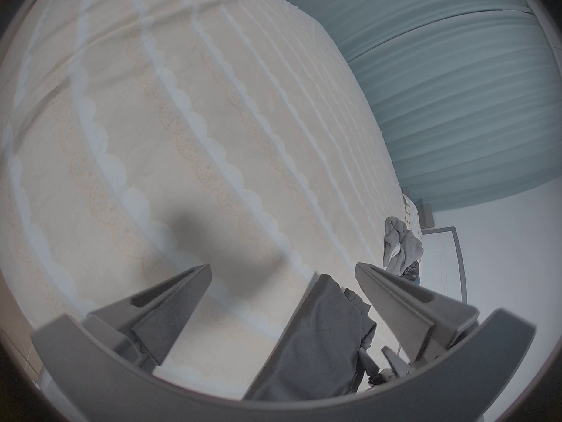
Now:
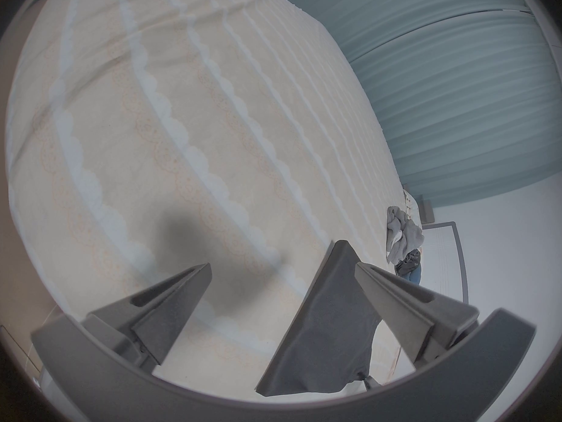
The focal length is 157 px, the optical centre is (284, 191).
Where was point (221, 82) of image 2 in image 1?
[175, 96]
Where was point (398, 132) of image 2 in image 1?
[398, 134]
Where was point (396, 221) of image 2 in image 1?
[394, 233]
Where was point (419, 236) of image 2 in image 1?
[418, 249]
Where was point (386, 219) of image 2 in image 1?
[384, 231]
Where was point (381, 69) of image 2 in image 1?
[381, 69]
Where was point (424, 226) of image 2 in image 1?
[423, 232]
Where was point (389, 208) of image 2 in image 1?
[387, 219]
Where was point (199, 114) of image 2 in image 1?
[141, 144]
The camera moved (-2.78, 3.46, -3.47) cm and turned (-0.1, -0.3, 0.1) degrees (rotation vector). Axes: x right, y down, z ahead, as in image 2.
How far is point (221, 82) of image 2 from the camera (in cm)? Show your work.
In image 1: (175, 96)
Lens distortion: too large to triangulate
Estimated depth ≈ 14.4 cm
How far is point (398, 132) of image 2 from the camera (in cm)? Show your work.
In image 1: (398, 134)
Lens distortion: too large to triangulate
Estimated depth ≈ 116.3 cm
